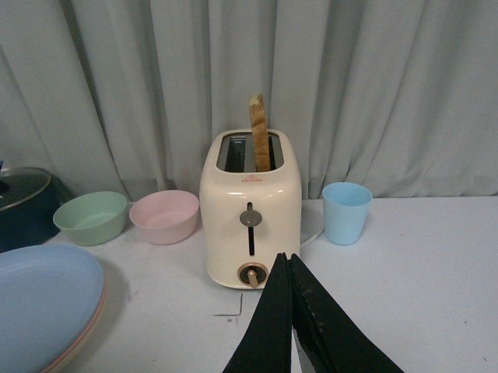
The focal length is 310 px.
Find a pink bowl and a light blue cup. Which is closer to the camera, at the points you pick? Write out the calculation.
Pink bowl: at (165, 215), depth ≈ 58.8 cm
Light blue cup: at (341, 227), depth ≈ 48.6 cm
Depths: 48.6 < 58.8
Closer to the camera: light blue cup
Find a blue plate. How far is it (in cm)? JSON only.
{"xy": [50, 283], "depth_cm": 44.1}
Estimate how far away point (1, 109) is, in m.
0.521
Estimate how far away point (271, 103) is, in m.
0.501
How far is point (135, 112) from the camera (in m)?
0.506
